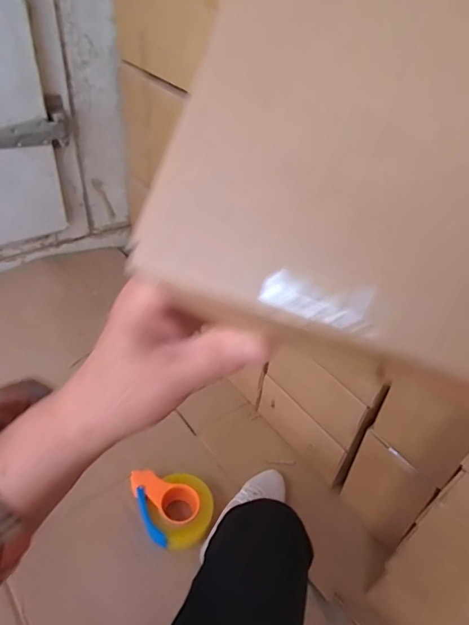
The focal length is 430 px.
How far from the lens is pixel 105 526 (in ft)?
2.823

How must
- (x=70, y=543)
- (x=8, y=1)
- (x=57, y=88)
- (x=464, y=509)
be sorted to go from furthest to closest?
(x=57, y=88), (x=8, y=1), (x=70, y=543), (x=464, y=509)

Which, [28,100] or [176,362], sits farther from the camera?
[28,100]

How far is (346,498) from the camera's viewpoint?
94.3cm

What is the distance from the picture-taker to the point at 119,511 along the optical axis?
2.872ft

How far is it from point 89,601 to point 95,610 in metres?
0.019

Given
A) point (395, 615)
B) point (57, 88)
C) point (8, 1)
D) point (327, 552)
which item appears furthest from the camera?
point (57, 88)

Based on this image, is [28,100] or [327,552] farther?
[28,100]

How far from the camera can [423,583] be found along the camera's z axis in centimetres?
65.2

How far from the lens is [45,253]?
1469 millimetres

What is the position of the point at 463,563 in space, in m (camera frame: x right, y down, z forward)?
(0.300, 0.329, 0.570)

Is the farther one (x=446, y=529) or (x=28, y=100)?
(x=28, y=100)

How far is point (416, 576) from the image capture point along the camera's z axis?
659 mm

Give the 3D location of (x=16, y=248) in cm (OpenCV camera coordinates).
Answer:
(-70.5, -20.8, 140.4)

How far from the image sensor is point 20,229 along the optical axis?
4.585 feet

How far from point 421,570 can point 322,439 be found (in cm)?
37.3

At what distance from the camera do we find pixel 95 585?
803mm

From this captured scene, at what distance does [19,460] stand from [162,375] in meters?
0.097

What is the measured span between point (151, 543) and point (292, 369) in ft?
1.543

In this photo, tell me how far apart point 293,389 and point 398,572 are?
426mm

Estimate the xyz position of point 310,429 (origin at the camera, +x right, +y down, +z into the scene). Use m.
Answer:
(0.177, 0.272, 1.010)

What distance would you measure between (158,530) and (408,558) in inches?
18.10

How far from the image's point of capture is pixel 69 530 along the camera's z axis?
849mm
